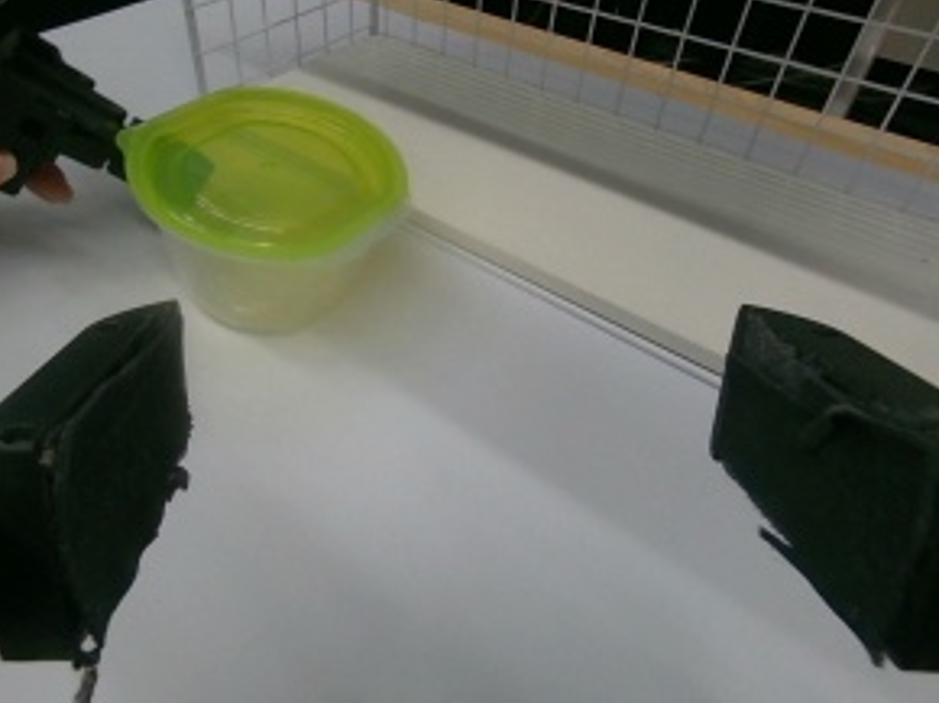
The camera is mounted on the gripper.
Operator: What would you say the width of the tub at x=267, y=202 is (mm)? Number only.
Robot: 102
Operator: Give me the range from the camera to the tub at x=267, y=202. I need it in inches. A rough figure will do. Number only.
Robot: 11
